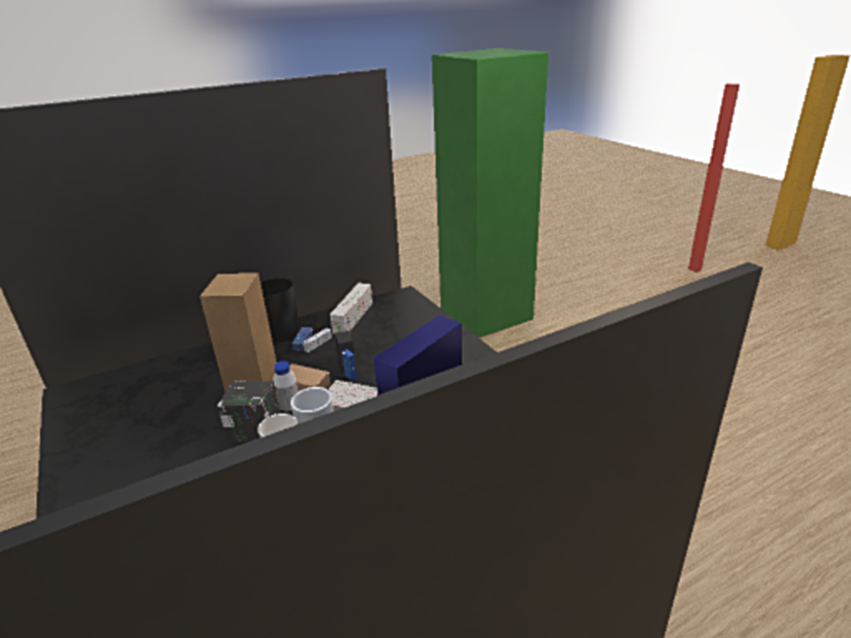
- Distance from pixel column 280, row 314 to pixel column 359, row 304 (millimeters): 210
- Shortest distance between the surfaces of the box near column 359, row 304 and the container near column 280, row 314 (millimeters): 83
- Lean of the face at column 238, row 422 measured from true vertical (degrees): 0
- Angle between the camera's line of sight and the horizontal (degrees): 29
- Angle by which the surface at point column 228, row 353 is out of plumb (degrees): 0
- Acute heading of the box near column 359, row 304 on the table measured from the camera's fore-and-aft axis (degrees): 18
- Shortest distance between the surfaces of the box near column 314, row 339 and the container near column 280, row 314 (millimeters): 63
